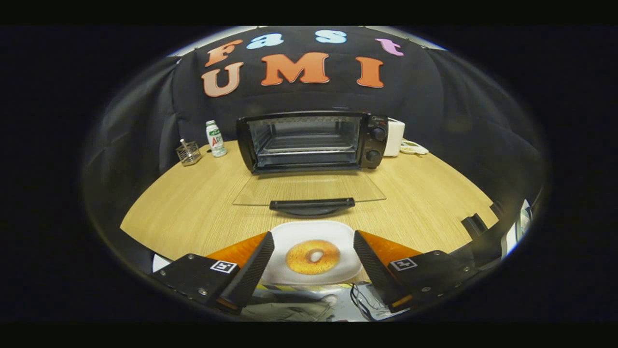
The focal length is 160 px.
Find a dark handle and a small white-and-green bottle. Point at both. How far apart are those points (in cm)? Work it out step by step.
Dark handle: pixel (312, 205), depth ~ 25.7 cm
Small white-and-green bottle: pixel (215, 139), depth ~ 53.4 cm
Gap in the image plane ~ 46.2 cm
Depth gap = 53.4 - 25.7 = 27.7 cm
Straight-line distance = sqrt(gap in the image plane**2 + depth gap**2) = sqrt(46.2**2 + 27.7**2) = 53.9 cm
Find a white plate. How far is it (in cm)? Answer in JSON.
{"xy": [294, 237], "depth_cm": 24.5}
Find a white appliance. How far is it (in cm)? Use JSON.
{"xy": [394, 137], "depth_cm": 46.0}
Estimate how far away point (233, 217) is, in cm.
28.1
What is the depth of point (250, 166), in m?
0.390
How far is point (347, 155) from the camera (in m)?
0.398
